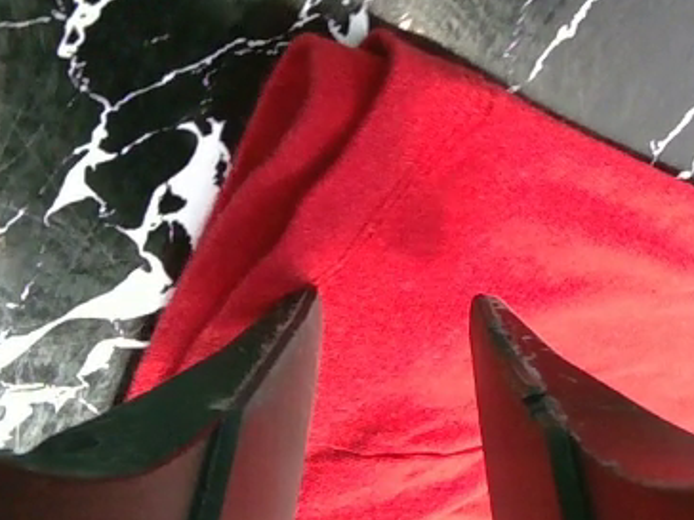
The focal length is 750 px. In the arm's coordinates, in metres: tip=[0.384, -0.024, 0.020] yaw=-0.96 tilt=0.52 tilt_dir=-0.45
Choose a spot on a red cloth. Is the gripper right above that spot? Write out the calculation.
Red cloth: pixel (401, 187)
Going straight down, the gripper lands at: (368, 283)
Gap right in the picture ≈ 0.007 m
Gap up in the picture ≈ 0.022 m
Picture right, in the arm's axes = (cos(yaw), sin(yaw)) = (cos(-0.96), sin(-0.96)) = (0.574, -0.819)
Picture up, in the arm's axes = (-sin(yaw), cos(yaw)) = (0.819, 0.574)
Move = gap right · picture right + gap up · picture up = 0.007 · (0.574, -0.819) + 0.022 · (0.819, 0.574) = (0.022, 0.007) m
New position = tip + move = (0.384, -0.024) + (0.022, 0.007) = (0.406, -0.017) m
Length of the move = √(0.022² + 0.007²) = 0.023 m
Lined up (within 0.02 m)? 0.023 ≥ 0.02, so no
